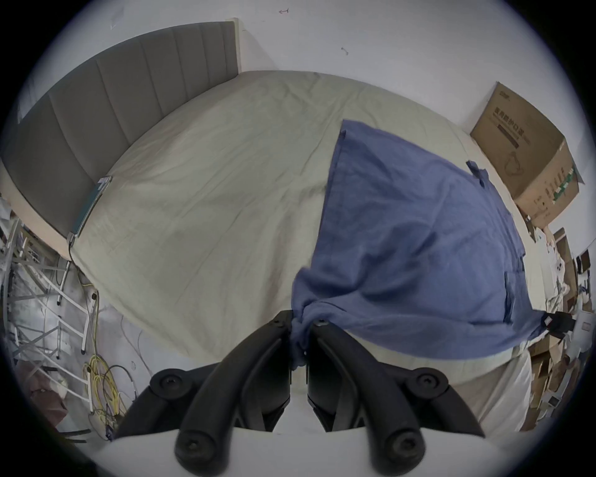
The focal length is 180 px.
Estimate the camera's range to the spot at (207, 138).
1. 49 centimeters
2. 30 centimeters
=> 2. 30 centimeters
Estimate the camera's range to the spot at (286, 168).
1. 25 centimeters
2. 45 centimeters
=> 1. 25 centimeters
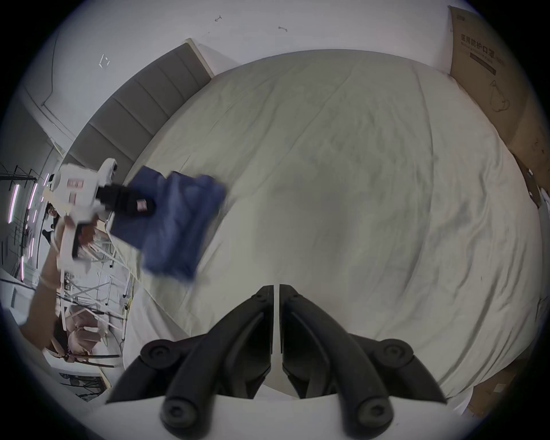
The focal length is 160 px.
Estimate the camera's range to the spot at (202, 316).
1. 26 centimeters
2. 13 centimeters
3. 9 centimeters
4. 19 centimeters
=> 4. 19 centimeters
Estimate the camera's range to the spot at (263, 239).
1. 20 centimeters
2. 201 centimeters
3. 93 centimeters
4. 43 centimeters
=> 1. 20 centimeters
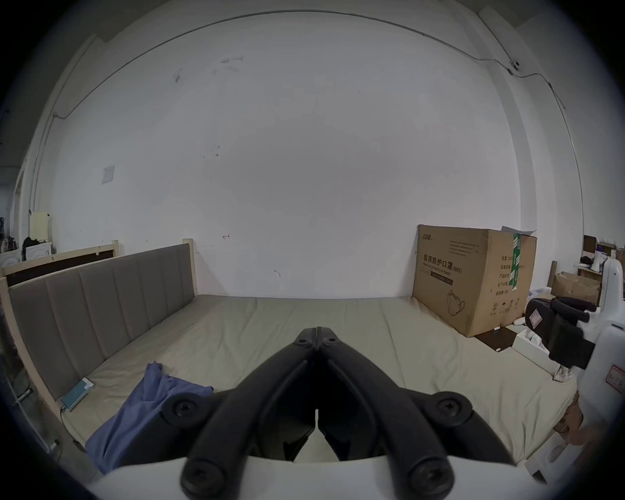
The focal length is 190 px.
Estimate the camera's range to the spot at (246, 193).
1. 199 centimeters
2. 33 centimeters
3. 110 centimeters
4. 61 centimeters
=> 3. 110 centimeters
Estimate the camera's range to the spot at (217, 242).
1. 113 centimeters
2. 54 centimeters
=> 1. 113 centimeters
